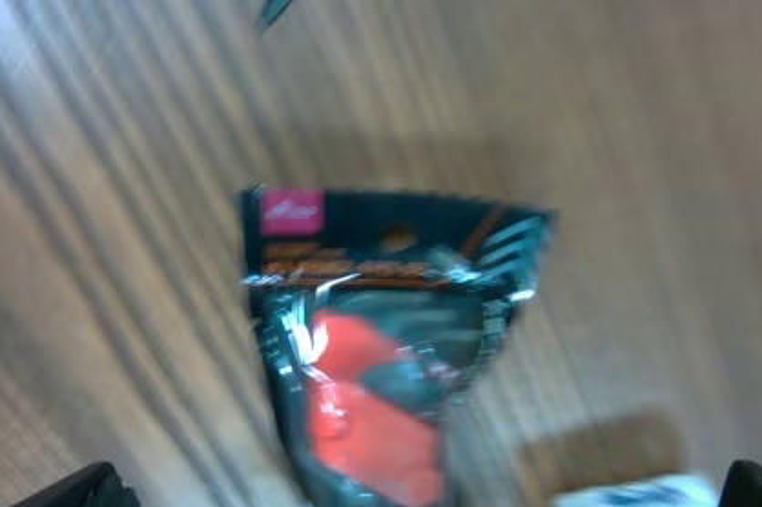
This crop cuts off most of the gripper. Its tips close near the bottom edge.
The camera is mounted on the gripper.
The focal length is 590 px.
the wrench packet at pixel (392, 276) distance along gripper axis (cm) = 7.0
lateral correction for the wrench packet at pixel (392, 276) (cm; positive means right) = -0.7
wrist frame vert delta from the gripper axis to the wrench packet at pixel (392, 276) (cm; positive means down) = -0.6
